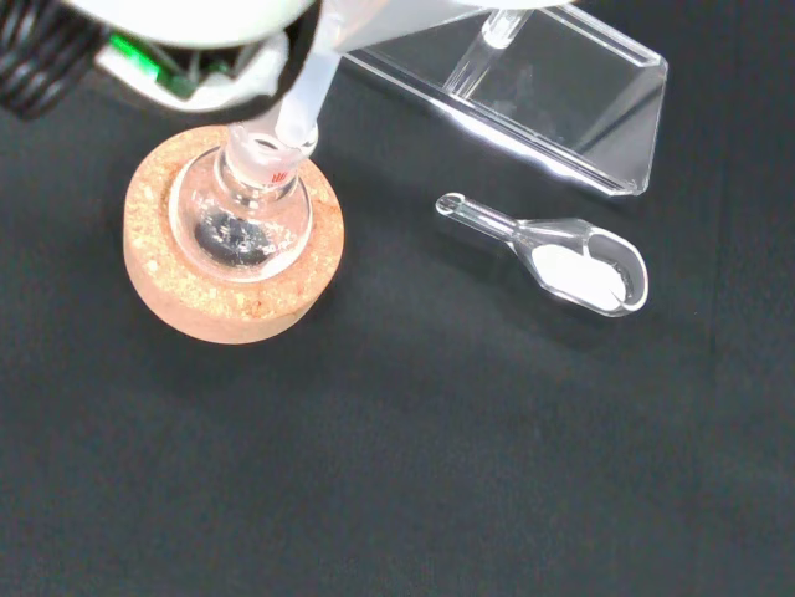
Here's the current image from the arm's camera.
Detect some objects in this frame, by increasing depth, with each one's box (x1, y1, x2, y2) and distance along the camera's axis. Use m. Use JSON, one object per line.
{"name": "glass round-bottom flask", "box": [169, 122, 317, 282], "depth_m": 0.257}
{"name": "cork ring stand", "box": [123, 127, 344, 343], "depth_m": 0.263}
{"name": "glass weighing funnel", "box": [436, 193, 648, 317], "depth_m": 0.347}
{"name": "clear plastic stand", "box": [348, 5, 667, 197], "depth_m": 0.395}

